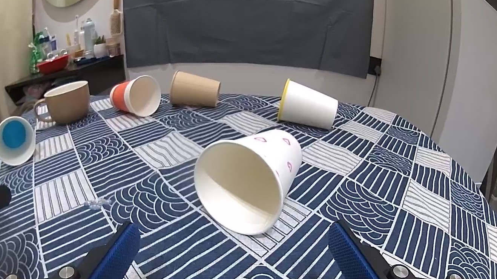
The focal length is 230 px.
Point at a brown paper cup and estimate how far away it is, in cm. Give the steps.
Position in the image: (191, 90)
Opposite edges: (171, 86), (218, 95)
Size in pixels = sqrt((218 - 171)^2 + (95 - 86)^2) = 48 px
Physical size ≈ 8.9 cm
Depth = focal length * physical size / size in pixels = 230 * 8.9 / 48 = 42.6 cm
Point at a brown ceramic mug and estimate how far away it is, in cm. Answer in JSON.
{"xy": [67, 101], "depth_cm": 34.6}
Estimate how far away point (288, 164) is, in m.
0.17
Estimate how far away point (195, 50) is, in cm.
94.8
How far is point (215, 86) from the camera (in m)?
0.41
